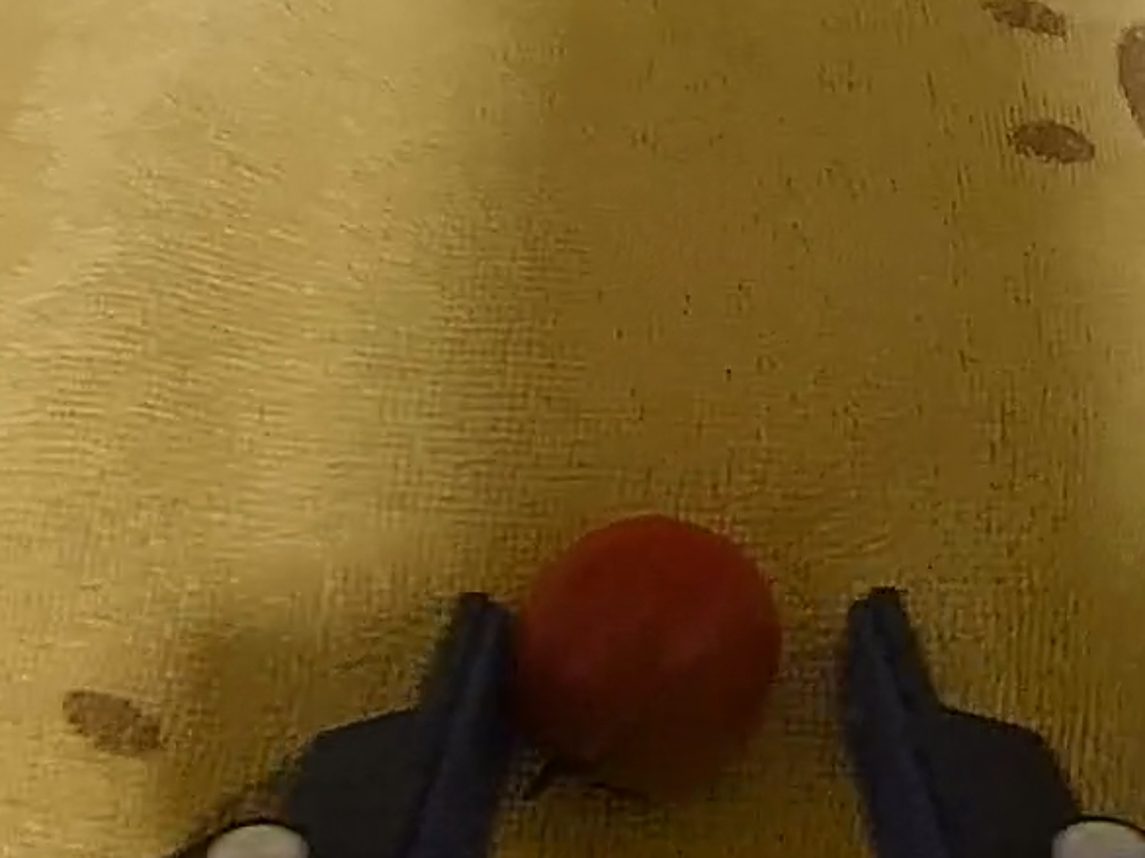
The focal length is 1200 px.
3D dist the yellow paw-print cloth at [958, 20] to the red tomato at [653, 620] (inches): 4.3
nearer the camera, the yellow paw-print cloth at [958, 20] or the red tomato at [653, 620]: red tomato
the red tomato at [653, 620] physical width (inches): 1.0
